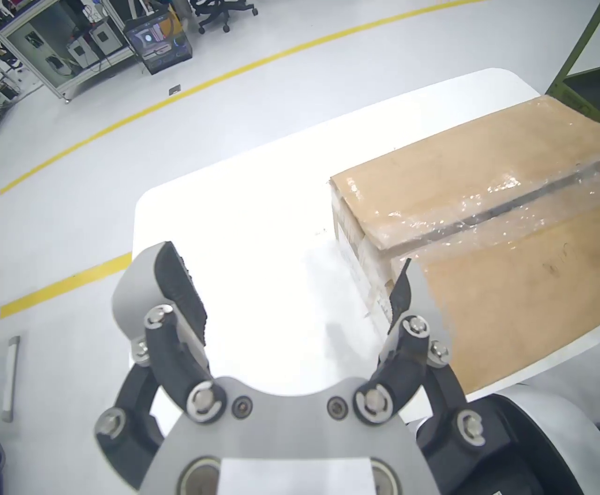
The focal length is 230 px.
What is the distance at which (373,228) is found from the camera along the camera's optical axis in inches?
8.89

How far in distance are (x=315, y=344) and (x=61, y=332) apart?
157.0cm

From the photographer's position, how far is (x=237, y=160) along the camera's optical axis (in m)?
0.535

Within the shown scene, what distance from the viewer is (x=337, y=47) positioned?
170.0cm

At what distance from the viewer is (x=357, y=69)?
154.9 centimetres

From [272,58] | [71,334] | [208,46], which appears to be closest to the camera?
[71,334]

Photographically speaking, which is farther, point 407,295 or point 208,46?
point 208,46

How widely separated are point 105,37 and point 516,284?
3582 millimetres

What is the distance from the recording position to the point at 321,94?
4.942ft

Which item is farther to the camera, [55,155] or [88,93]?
[88,93]

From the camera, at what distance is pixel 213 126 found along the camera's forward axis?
1.587m

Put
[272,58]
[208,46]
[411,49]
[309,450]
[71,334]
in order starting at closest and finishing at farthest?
[309,450]
[71,334]
[411,49]
[272,58]
[208,46]

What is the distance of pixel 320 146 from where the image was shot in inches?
19.77

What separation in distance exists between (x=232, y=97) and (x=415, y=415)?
2.071 m

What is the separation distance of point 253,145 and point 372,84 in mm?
902

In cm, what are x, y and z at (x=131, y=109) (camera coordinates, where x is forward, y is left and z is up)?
(193.0, 145.8, 126.5)

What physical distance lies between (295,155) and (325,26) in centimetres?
226.5

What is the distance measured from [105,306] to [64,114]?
2.602m

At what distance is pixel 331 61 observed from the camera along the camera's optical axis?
1644mm

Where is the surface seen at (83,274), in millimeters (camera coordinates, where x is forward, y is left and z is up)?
(1276, 1252, -153)

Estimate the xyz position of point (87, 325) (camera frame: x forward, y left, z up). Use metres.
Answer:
(1.133, 1.095, -0.404)

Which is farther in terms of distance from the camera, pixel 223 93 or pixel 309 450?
pixel 223 93

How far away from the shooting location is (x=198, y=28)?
229.8 centimetres
